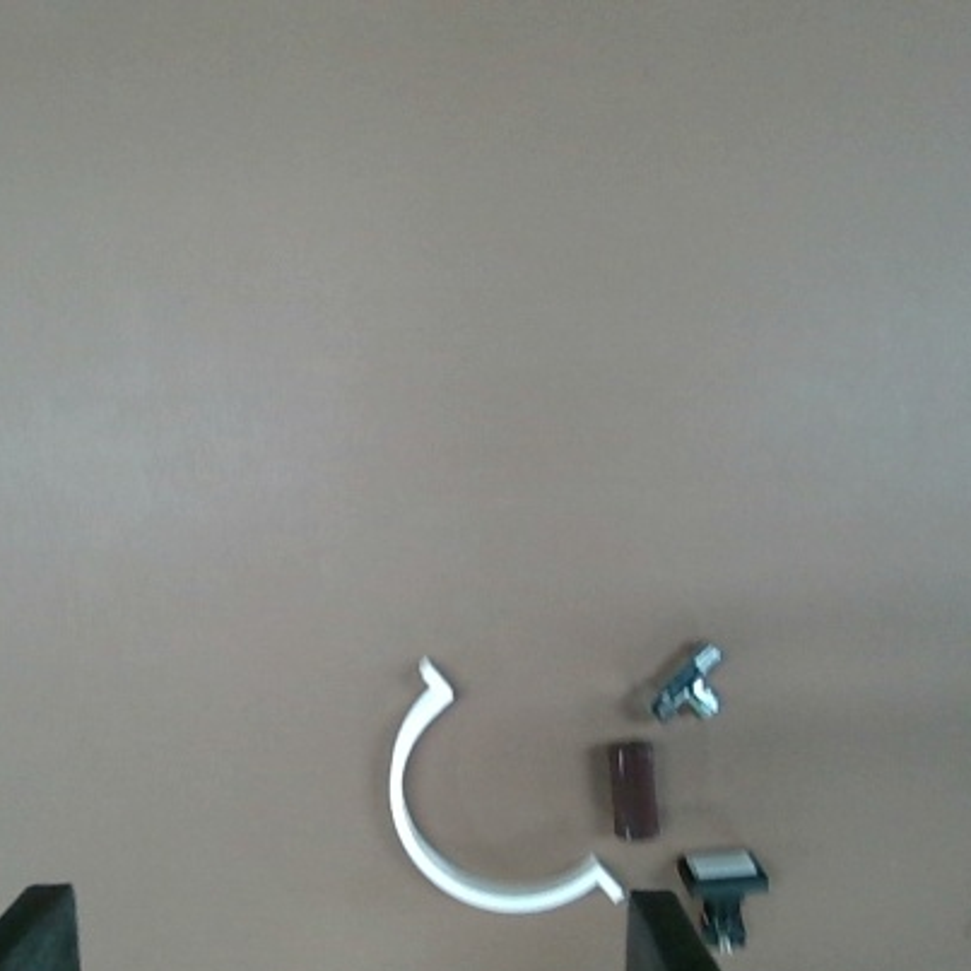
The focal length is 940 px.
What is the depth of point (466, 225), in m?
0.600
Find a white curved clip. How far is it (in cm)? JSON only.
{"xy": [495, 897], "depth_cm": 61.4}
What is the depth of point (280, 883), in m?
0.638
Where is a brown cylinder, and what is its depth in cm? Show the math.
Pixel: (634, 808)
Edges: (630, 743), (637, 839)
Apparent size = √((637 - 630)² + (839 - 743)²) = 96 px
Real size ≈ 6.3 cm
Depth = focal length · real size / apparent size = 940 · 6.3 / 96 = 61.7 cm
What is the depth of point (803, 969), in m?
0.634
